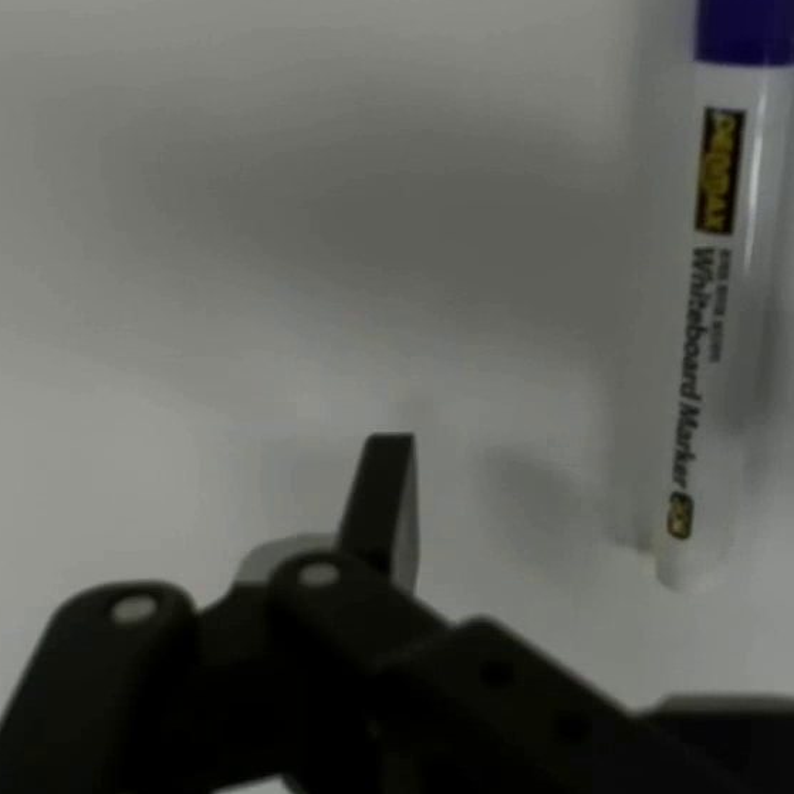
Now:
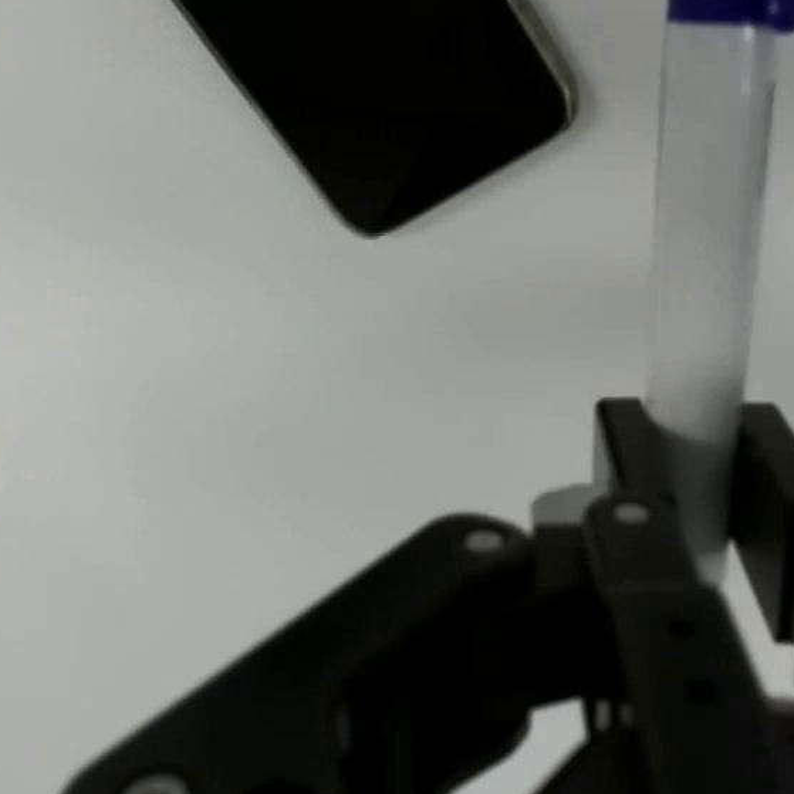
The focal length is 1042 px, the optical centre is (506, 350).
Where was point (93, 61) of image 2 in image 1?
out of view
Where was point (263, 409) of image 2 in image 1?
out of view
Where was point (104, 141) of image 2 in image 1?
out of view
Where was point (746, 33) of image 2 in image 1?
moved
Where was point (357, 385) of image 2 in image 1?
out of view
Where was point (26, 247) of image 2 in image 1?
out of view
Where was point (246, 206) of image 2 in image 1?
out of view
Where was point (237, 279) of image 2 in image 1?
out of view
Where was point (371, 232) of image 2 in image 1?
out of view
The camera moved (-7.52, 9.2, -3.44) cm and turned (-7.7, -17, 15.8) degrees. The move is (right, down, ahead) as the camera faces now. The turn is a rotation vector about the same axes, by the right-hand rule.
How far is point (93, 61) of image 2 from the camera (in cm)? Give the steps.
In image 1: out of view, so can't triangulate
Estimated depth ~ 27.8 cm
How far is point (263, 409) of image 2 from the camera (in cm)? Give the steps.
In image 1: out of view, so can't triangulate
Estimated depth ~ 33.1 cm
